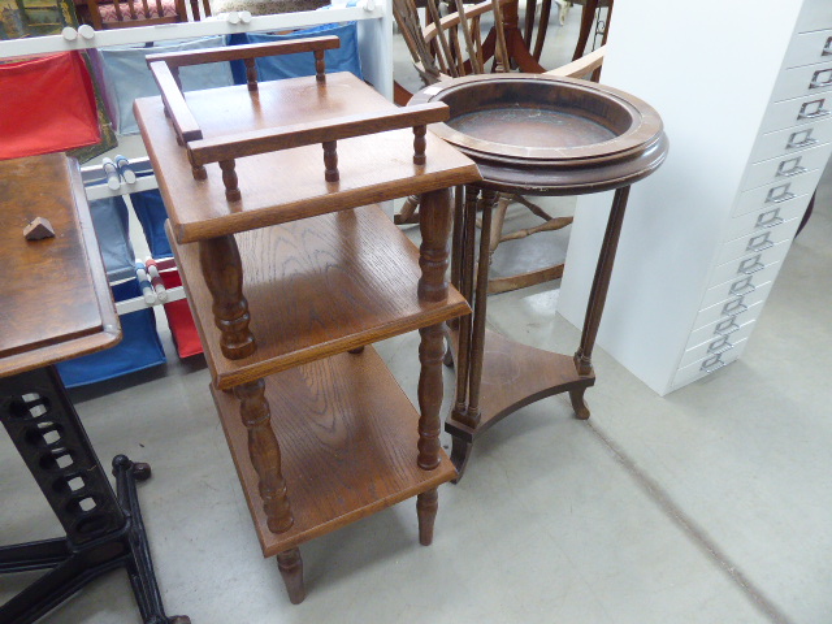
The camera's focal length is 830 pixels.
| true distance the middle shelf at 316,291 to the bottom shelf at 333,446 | 35 centimeters. |
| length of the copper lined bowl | 42 centimeters. |
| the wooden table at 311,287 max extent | 75 centimeters. |
